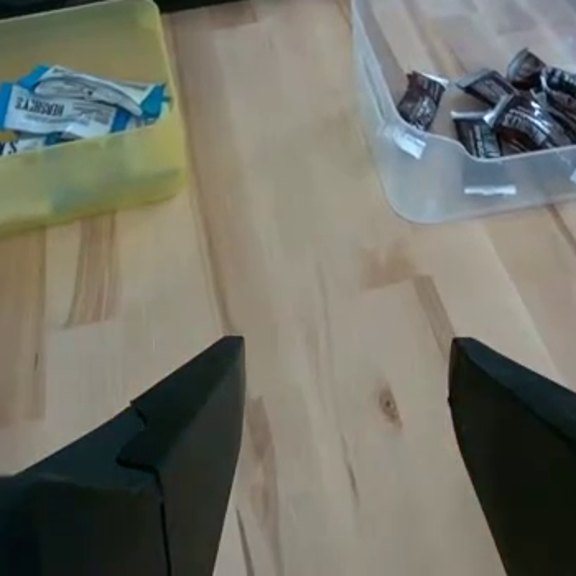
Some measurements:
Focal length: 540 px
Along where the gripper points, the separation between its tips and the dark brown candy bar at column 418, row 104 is twenty-eight centimetres.
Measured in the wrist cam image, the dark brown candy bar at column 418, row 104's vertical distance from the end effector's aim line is four centimetres up.
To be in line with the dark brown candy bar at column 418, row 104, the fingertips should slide six centimetres to the right.
